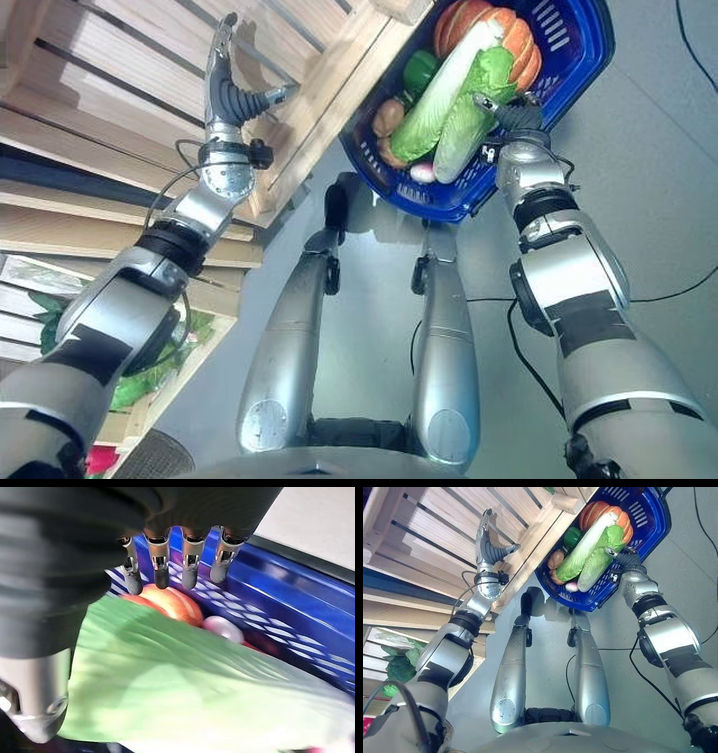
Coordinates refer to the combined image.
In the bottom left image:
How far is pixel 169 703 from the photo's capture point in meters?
0.142

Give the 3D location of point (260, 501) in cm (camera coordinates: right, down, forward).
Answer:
(2.9, -4.1, 7.1)

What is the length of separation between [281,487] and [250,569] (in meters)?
0.141

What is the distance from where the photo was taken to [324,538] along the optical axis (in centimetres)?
16.1

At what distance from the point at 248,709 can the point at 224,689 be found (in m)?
0.026

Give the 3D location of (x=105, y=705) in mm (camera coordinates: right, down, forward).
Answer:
(-50, 58, 128)

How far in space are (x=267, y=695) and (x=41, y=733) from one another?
0.162 meters

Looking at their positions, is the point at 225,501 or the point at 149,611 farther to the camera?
the point at 149,611

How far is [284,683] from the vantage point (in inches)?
6.91

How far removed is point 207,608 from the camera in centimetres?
27.8

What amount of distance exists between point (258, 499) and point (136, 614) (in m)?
0.130

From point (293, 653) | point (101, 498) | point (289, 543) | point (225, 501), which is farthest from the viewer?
point (293, 653)

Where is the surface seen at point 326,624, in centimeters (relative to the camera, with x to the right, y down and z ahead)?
(13.9, 0.4, 18.5)

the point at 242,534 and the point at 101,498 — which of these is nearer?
the point at 101,498

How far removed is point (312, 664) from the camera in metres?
0.229

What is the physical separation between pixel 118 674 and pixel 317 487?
0.650 feet

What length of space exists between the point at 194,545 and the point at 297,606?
126mm

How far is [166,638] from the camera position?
16.6cm

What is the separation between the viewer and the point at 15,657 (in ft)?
0.174

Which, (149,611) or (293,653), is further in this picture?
(293,653)

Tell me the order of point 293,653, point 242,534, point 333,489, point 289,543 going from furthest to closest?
point 293,653
point 289,543
point 333,489
point 242,534

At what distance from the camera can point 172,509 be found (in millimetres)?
68

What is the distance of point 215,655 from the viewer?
6.78 inches
